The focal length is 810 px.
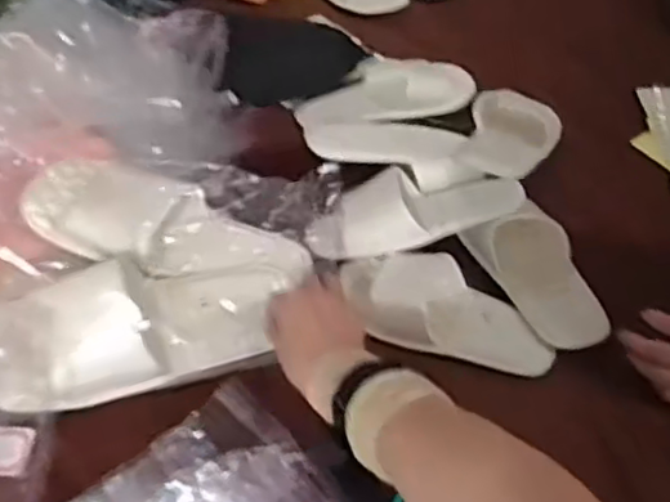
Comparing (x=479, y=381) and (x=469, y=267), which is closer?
(x=479, y=381)

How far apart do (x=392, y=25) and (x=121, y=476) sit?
81.0 cm

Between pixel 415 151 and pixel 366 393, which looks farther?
pixel 415 151

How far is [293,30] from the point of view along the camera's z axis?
1031 mm

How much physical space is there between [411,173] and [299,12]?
1.492 feet

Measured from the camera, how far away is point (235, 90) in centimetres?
100.7

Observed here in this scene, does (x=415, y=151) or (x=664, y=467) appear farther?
(x=415, y=151)

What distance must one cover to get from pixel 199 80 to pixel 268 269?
0.31 meters

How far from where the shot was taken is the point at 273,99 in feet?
3.38

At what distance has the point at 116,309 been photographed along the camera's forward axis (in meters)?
0.73

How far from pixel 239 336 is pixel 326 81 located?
0.41 metres

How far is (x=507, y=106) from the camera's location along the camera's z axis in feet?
3.19

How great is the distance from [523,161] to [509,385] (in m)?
0.27

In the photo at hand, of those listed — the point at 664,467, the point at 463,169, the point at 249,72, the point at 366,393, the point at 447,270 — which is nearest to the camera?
the point at 366,393

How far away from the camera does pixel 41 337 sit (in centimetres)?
73.3

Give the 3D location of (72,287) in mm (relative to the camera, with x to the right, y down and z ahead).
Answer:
(-213, 27, 727)

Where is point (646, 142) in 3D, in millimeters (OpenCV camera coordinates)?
(395, -137, 975)

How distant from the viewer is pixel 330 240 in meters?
0.85

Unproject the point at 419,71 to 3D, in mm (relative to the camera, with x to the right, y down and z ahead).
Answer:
(110, -232, 1024)

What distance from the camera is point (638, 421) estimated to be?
2.374 ft

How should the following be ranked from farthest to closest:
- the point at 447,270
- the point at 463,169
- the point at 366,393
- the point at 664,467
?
the point at 463,169 → the point at 447,270 → the point at 664,467 → the point at 366,393

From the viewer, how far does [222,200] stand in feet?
2.87

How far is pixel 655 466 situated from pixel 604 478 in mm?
47
